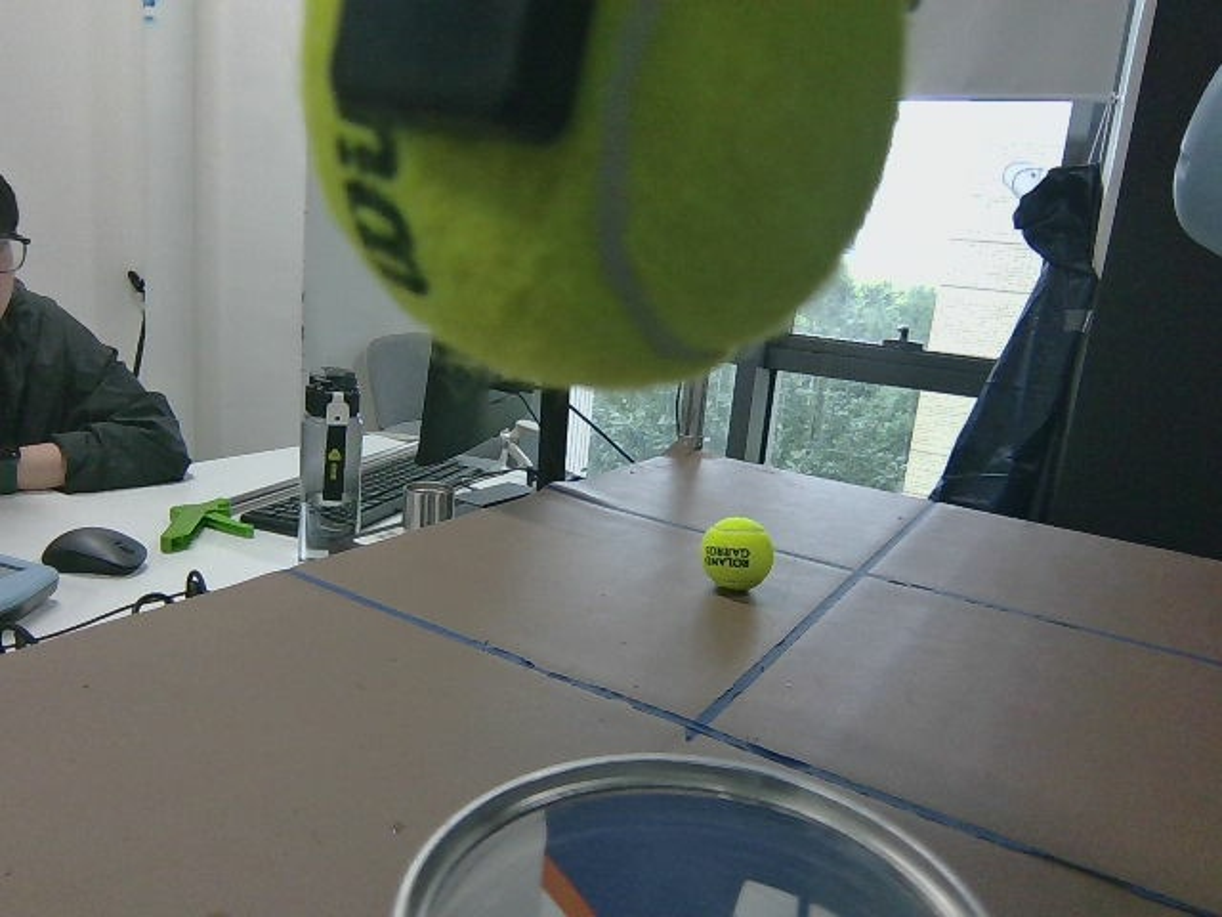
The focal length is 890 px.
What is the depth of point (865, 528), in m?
1.083
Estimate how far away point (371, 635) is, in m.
0.661
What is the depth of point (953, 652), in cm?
73.5
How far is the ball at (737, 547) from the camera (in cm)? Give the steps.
Real size ≈ 6.6 cm
Edges: (737, 518), (737, 591)
Size in the image = 591 - 518 = 73 px
Depth = focal length · real size / size in the image = 890 · 6.6 / 73 = 80.5 cm
